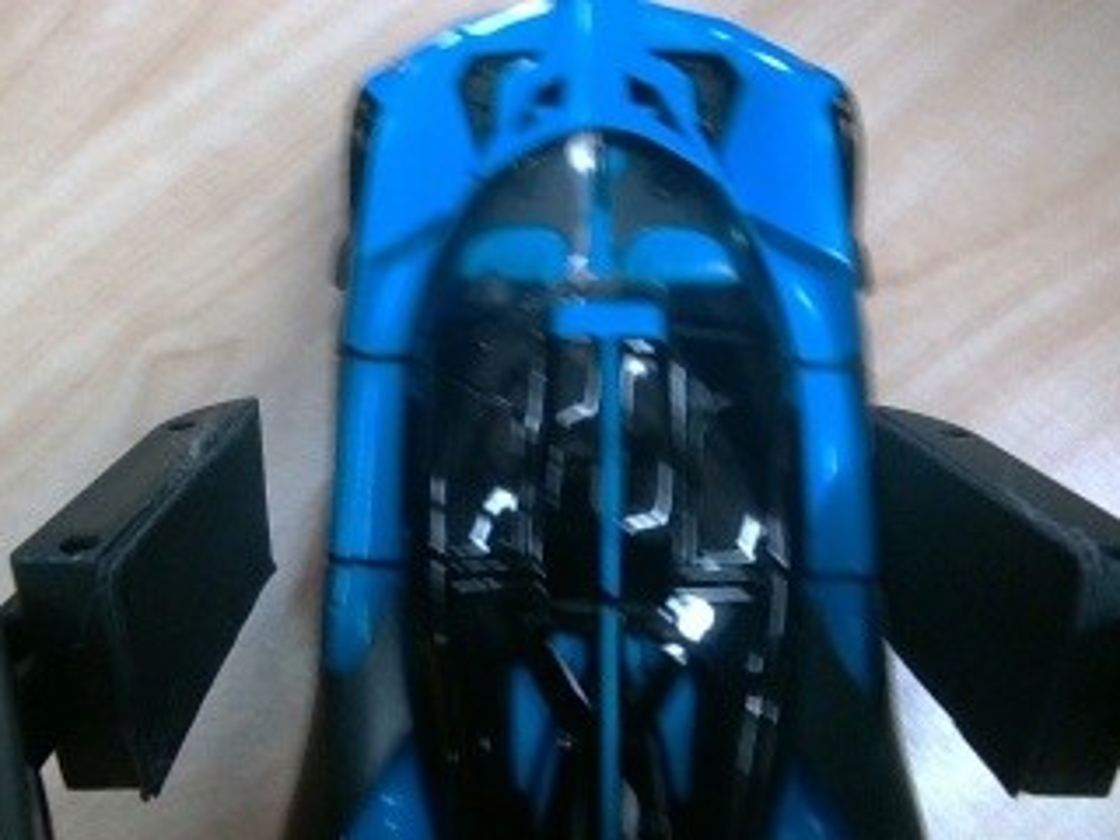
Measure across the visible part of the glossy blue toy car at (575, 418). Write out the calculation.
Actual span ≈ 5.4 cm
Opposite edges: (341, 418), (862, 418)
Span in the image = 862 - 341 = 521 px
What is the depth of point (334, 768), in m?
0.070
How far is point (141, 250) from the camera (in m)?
0.125
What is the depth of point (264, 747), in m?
0.105
